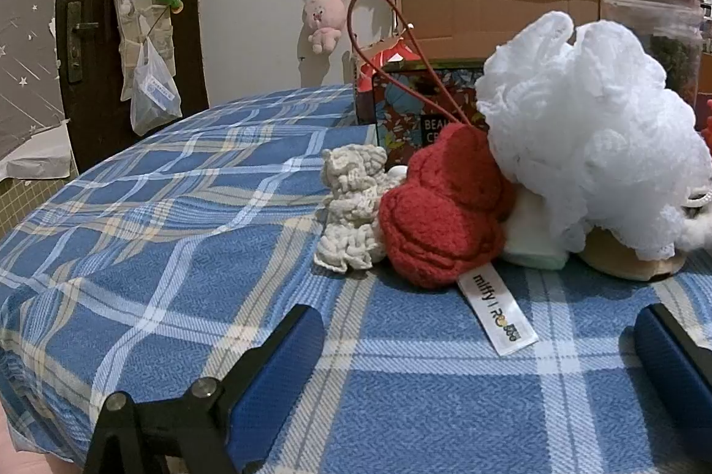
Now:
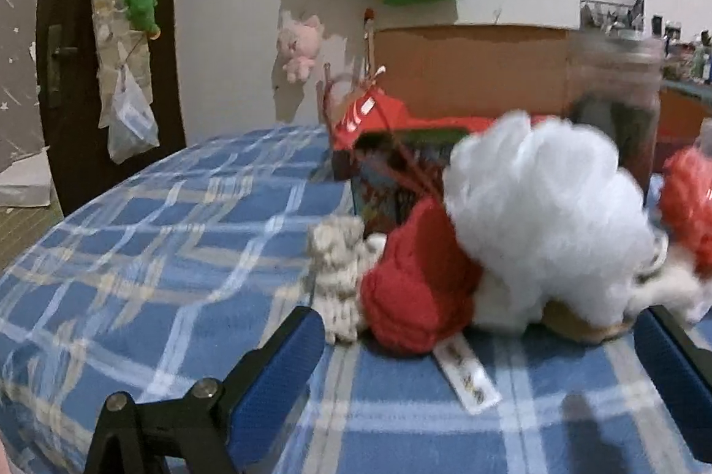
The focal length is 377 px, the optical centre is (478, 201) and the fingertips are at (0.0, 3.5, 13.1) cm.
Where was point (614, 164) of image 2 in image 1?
[662, 79]
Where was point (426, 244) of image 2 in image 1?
[456, 163]
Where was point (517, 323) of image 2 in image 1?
[556, 252]
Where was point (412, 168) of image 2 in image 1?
[441, 90]
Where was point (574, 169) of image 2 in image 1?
[623, 66]
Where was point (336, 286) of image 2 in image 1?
[352, 211]
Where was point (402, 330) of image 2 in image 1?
[424, 254]
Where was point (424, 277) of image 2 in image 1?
[452, 196]
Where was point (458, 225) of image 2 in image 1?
[493, 130]
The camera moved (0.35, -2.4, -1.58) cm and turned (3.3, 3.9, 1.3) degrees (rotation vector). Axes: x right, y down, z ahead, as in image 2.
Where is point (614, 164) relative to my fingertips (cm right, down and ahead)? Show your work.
In image 1: (662, 79)
Lens distortion: too large to triangulate
Estimated depth ≈ 14.3 cm
Right of the camera ≈ 5.4 cm
Down from the camera ≈ -1.5 cm
From the fingertips = (right, down, depth) - fingertips = (5.4, -1.5, 14.3) - (0.0, 3.5, 13.1) = (5.4, -5.0, 1.2) cm
Would closing now pinch that exact spot? no
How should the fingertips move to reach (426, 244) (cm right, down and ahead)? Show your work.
In image 1: (456, 163)
Lens distortion: small
With the camera's turn undone = (456, 163) rotated by (-3.3, -3.9, -1.3) degrees = (430, 185)
Shift in y = 185 - 244 = -59 px
Pixels from centre = 185 - 201 = -16 px
Depth = (focal length · move down - pixels from centre · move ahead) / shift = (377 · (-2.4) - (-16) · (-1.58)) / (-59) = (-904.8 - 25.28) / (-59) = -930.08 / (-59) = 15.8 cm
Right of the camera = (x - centre x) · depth / focal length = (426 - 478) · 15.8 / 377 = -2.2 cm
Down from the camera = (y - centre y) · depth / focal length = (244 - 201) · 15.8 / 377 = 1.8 cm
From the fingertips = (right, down, depth) - fingertips = (-2.2, 1.8, 15.8) - (0.0, 3.5, 13.1) = (-2.2, -1.7, 2.7) cm
Would closing now pinch that exact spot? no
